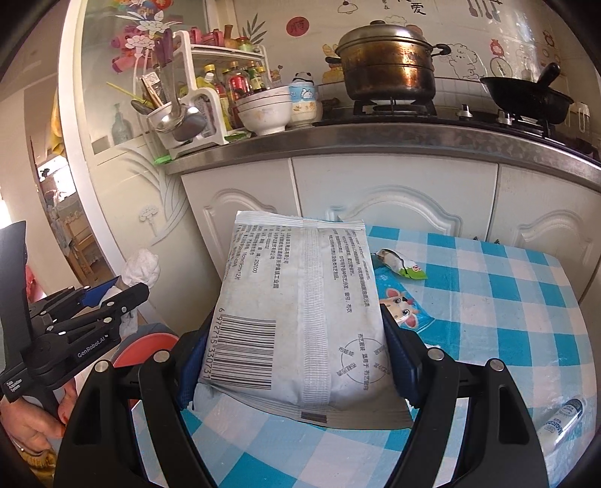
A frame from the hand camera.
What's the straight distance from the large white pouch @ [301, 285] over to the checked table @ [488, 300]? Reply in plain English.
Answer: Estimated: 11.7 in.
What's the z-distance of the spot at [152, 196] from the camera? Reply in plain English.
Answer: The depth is 25.0 in.
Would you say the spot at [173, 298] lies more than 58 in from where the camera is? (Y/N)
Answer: N
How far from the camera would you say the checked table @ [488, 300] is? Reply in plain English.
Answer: Depth: 9.4 in.
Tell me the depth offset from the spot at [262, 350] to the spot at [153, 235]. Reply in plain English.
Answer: Roughly 22.6 in farther from the camera.
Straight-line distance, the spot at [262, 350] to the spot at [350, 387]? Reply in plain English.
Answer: That's roughly 1.5 in.
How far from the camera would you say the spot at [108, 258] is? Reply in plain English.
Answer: It's 19.3 in away.
